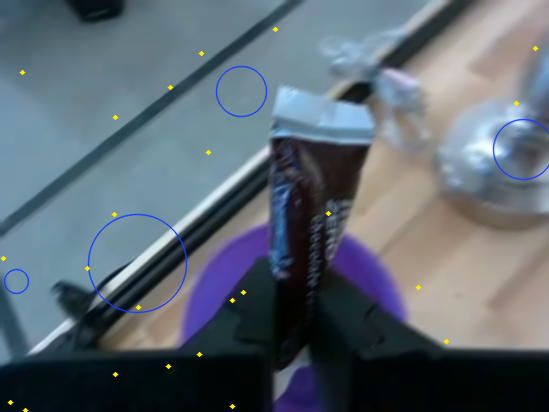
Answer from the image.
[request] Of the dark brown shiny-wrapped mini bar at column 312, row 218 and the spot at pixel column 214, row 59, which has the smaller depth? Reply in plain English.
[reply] The dark brown shiny-wrapped mini bar at column 312, row 218 is closer to the camera.
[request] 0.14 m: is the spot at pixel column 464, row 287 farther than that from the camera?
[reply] yes
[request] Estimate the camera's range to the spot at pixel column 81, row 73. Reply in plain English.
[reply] That's 1.86 m.
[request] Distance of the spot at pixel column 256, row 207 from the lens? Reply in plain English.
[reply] 0.41 m from the camera.
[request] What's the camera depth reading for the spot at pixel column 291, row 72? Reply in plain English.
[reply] Depth: 1.58 m.
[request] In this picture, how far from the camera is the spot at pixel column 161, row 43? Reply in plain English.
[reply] Close to 1.84 m.
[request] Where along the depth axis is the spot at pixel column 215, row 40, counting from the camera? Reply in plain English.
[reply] 1.77 m.
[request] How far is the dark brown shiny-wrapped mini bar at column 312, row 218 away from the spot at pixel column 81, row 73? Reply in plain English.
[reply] The distance is about 2.16 m.
